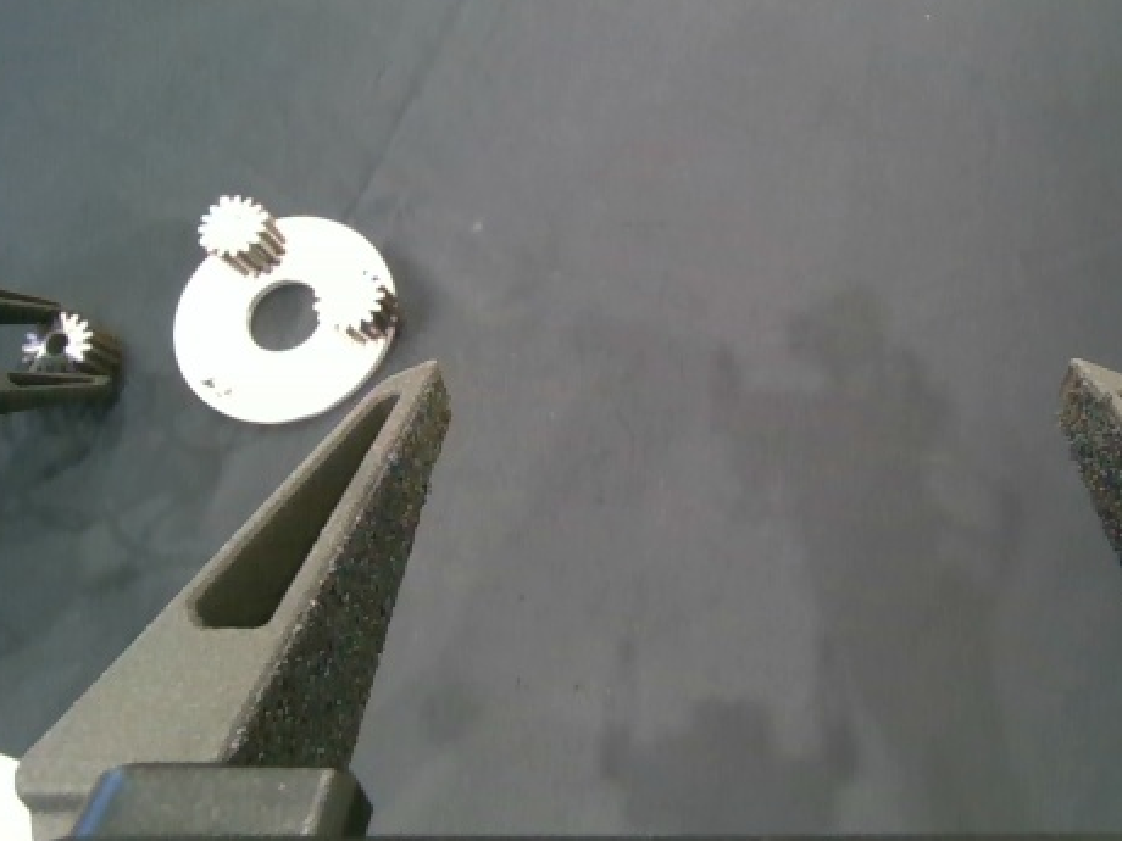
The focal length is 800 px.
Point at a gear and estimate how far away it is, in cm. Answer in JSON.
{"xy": [242, 240], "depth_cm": 47.8}
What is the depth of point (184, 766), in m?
0.06
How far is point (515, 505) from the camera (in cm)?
46.1
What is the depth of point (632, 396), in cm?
47.8
